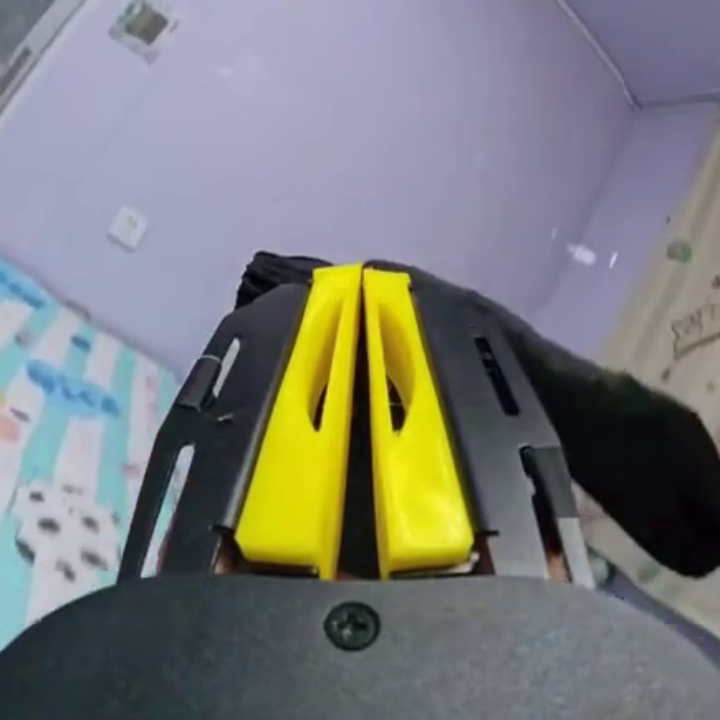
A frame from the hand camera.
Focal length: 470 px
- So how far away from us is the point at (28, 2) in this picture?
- Approx. 96 cm
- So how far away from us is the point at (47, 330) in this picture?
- Approx. 113 cm
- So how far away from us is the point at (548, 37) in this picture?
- Approx. 174 cm
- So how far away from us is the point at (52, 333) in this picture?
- Approx. 114 cm
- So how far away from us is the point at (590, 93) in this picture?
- Approx. 194 cm
